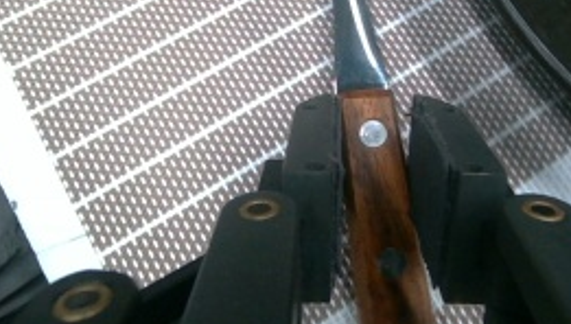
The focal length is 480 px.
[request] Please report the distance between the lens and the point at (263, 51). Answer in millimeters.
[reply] Somewhere near 116 millimeters.
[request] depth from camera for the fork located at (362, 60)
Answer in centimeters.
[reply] Approximately 9.7 centimeters.
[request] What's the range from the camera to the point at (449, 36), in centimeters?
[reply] The depth is 11.4 centimeters.
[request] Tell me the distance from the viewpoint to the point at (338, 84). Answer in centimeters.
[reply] It's 10.0 centimeters away.
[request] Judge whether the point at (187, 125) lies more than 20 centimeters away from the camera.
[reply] Nope
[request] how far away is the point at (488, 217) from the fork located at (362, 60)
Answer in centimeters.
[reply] Roughly 4.1 centimeters in a straight line.
